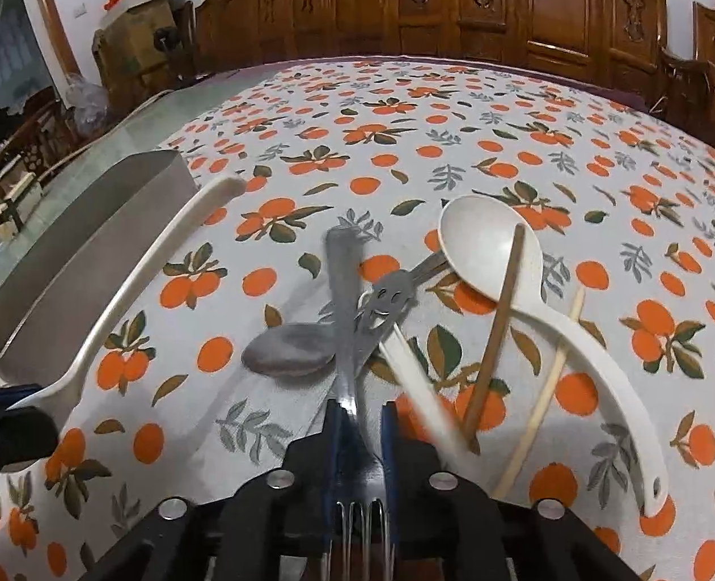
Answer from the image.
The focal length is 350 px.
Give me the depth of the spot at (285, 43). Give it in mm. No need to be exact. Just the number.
1228
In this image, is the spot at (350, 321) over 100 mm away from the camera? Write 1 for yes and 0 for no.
1
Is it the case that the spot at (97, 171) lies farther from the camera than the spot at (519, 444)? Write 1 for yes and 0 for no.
1
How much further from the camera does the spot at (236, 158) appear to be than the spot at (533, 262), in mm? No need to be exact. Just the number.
158
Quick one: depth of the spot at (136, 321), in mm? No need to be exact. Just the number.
189
